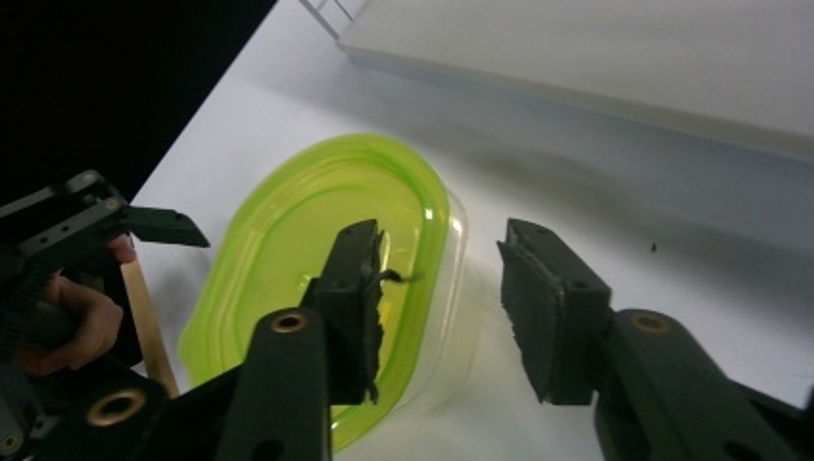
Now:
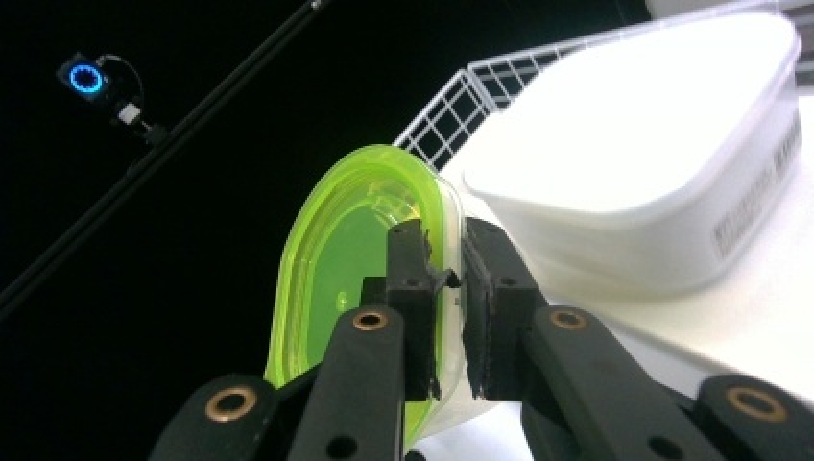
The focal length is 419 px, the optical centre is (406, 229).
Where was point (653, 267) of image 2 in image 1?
out of view
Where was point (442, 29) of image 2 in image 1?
out of view
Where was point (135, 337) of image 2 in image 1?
out of view
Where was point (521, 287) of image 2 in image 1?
on the gripper
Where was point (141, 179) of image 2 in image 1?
out of view
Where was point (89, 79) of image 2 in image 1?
out of view
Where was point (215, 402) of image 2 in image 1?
on the gripper
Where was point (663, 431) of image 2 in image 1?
on the gripper
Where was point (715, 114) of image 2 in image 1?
out of view
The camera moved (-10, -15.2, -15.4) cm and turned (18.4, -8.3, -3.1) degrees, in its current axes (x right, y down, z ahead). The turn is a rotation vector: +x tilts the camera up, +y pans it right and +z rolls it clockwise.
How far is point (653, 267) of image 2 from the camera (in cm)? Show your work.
In image 1: out of view, so can't triangulate
Depth ~ 16.8 cm
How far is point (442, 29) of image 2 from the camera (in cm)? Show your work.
In image 1: out of view, so can't triangulate
Depth ~ 125.3 cm
